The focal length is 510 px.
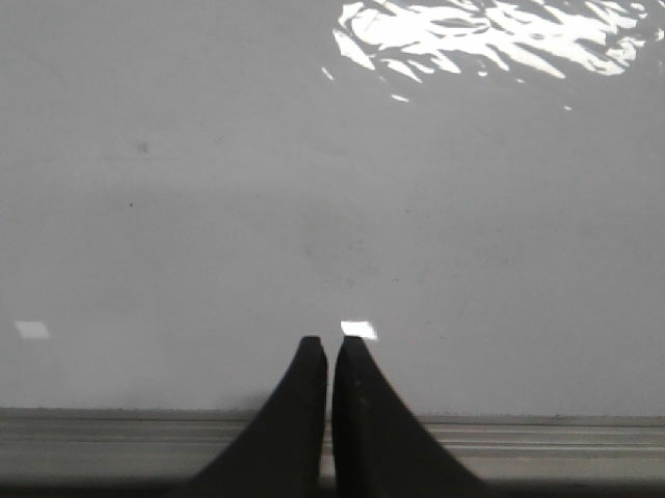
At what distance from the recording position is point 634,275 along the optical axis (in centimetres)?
15.6

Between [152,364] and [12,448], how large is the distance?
40 mm

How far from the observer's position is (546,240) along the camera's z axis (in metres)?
0.157

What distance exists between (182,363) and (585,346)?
4.72 inches

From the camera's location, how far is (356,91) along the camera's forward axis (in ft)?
0.525

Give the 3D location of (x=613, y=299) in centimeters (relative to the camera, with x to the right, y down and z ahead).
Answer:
(8.4, 2.1, 15.6)

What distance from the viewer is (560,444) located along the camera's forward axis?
151 millimetres

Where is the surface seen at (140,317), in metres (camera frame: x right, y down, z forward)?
(-0.057, 0.027, 0.152)

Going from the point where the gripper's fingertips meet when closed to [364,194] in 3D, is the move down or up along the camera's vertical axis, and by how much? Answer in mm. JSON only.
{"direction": "up", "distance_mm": 43}

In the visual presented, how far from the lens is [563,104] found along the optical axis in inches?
6.41

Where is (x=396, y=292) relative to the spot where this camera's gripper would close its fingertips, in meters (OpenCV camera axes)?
(0.020, -0.014, 0.038)

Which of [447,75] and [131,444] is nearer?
[131,444]

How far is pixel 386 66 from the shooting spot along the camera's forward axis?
0.161 meters

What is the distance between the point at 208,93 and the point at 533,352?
126 mm

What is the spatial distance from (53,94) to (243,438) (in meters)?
0.132

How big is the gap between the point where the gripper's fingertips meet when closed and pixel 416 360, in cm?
4.5

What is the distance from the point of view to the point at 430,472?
0.218ft

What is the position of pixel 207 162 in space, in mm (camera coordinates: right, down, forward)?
(-39, -20, 157)

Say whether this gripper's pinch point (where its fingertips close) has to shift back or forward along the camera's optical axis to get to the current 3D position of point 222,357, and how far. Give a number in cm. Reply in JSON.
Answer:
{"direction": "forward", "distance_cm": 3.6}

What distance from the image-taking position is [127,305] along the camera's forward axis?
0.500 ft

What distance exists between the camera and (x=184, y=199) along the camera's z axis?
156mm

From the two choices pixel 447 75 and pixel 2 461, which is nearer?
pixel 2 461

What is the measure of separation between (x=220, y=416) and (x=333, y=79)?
107mm

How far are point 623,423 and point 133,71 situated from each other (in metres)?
0.182
